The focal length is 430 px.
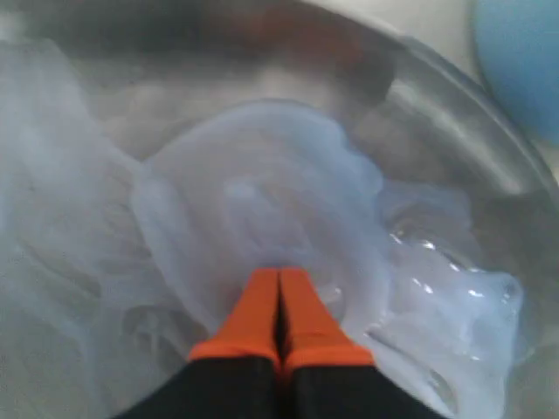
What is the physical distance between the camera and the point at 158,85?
11.5 centimetres

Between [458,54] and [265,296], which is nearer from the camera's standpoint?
[265,296]

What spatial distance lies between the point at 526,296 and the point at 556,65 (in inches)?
2.73

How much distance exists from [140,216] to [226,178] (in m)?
0.026

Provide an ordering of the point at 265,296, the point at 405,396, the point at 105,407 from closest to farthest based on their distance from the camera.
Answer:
the point at 405,396 < the point at 265,296 < the point at 105,407

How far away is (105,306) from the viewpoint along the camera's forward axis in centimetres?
11.8

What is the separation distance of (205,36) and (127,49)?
0.067ft

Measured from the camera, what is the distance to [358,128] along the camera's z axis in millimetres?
124

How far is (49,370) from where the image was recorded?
116 millimetres

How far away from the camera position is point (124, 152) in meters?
0.116

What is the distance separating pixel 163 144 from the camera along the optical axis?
117 mm

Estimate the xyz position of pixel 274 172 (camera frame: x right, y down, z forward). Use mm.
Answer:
(-1, -5, 121)

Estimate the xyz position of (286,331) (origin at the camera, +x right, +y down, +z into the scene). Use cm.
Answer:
(0.2, 3.1, 9.4)

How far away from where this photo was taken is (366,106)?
0.403ft

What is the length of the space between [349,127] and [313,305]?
0.053 m

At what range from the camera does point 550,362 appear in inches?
5.28

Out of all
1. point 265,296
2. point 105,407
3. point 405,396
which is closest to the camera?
point 405,396

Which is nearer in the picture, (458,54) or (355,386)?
(355,386)

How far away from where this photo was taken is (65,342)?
11.7cm

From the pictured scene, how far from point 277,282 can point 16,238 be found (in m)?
0.068

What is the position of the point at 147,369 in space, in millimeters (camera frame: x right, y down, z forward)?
(-36, 50, 120)
